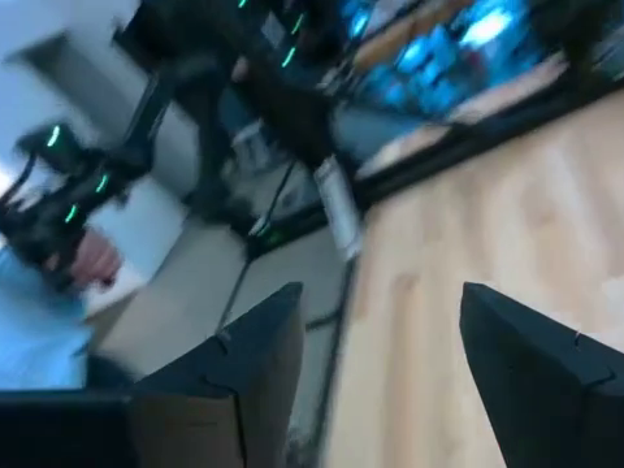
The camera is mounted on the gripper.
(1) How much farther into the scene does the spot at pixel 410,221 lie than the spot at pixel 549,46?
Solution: around 123 millimetres
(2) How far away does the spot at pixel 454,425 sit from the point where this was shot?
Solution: around 346 millimetres
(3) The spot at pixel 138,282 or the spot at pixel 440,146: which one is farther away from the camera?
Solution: the spot at pixel 138,282
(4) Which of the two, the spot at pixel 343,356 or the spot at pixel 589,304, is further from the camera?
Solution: the spot at pixel 343,356
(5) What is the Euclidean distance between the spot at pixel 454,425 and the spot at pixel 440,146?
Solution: around 454 millimetres
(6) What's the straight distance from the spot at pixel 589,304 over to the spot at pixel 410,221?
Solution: around 299 millimetres
